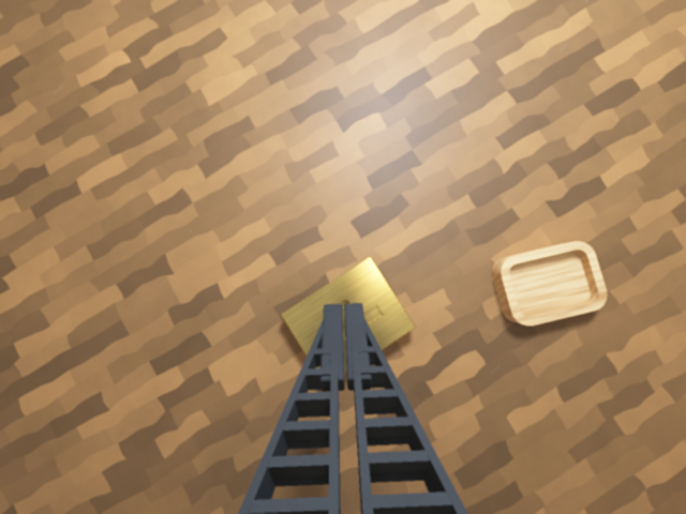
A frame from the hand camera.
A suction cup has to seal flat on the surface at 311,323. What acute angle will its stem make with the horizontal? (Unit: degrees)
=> 90
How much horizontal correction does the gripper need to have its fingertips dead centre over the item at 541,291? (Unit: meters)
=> 0.17
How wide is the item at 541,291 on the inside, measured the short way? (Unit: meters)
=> 0.04
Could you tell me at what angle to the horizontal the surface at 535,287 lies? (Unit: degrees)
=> 0
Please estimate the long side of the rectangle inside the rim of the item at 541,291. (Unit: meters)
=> 0.06
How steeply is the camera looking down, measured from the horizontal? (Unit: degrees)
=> 86
